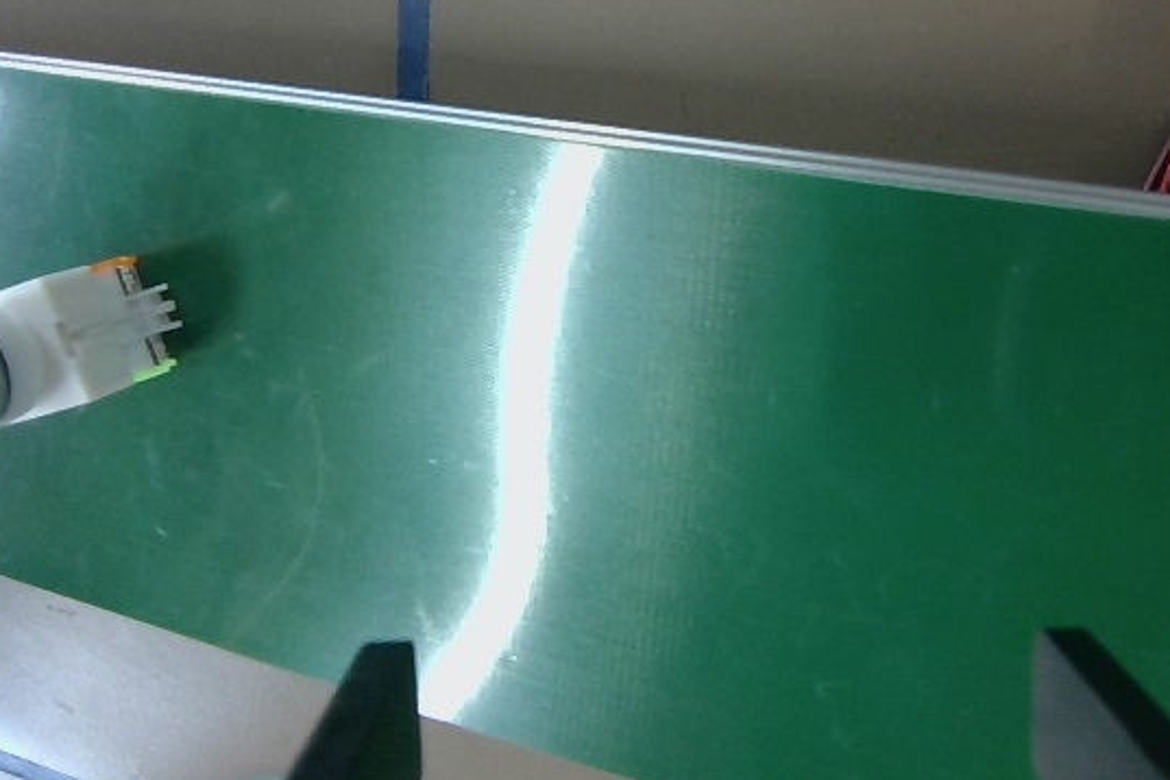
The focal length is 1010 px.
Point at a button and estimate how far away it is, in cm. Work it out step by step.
Position in the image: (64, 349)
Opposite edges: (31, 282), (69, 407)
Span in the image = √((69 - 31)² + (407 - 282)²) = 131 px
Physical span ≈ 3.1 cm
Distance from the camera = focal length · physical span / span in the image = 1010 · 3.1 / 131 = 23.9 cm
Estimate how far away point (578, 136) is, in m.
0.211
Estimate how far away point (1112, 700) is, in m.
0.123
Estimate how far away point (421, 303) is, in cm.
23.1
